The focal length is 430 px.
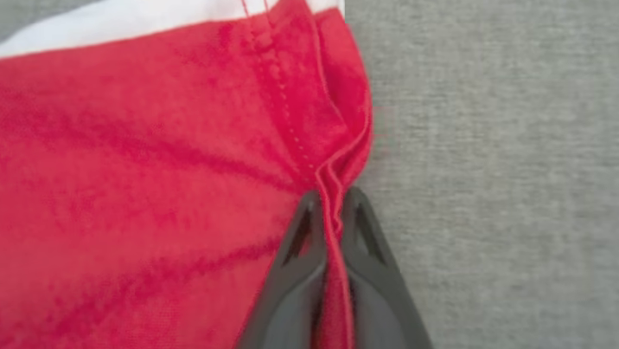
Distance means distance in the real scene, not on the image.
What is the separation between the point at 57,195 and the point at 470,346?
99mm

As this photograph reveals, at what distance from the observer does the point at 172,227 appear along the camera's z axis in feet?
0.318

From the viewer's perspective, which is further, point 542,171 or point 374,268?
point 542,171

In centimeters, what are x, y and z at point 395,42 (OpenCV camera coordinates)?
(2.3, -3.5, 11.3)

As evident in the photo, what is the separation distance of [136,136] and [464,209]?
8.0 cm

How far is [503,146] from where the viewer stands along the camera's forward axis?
3.99 inches

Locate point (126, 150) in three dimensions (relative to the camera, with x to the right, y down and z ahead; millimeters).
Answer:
(-44, -6, 104)

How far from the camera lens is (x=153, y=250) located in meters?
0.095

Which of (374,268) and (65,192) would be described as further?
(65,192)

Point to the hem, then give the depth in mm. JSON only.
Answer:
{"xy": [282, 64], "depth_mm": 103}

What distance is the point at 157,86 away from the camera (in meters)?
0.106

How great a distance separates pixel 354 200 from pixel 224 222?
0.030 metres

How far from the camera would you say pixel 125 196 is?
0.330ft

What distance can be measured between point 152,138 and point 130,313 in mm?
40

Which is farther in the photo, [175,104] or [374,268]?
[175,104]

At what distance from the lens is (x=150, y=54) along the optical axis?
10.9 cm

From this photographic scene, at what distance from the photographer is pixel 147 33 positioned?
109 millimetres

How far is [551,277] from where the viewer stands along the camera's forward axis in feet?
0.301
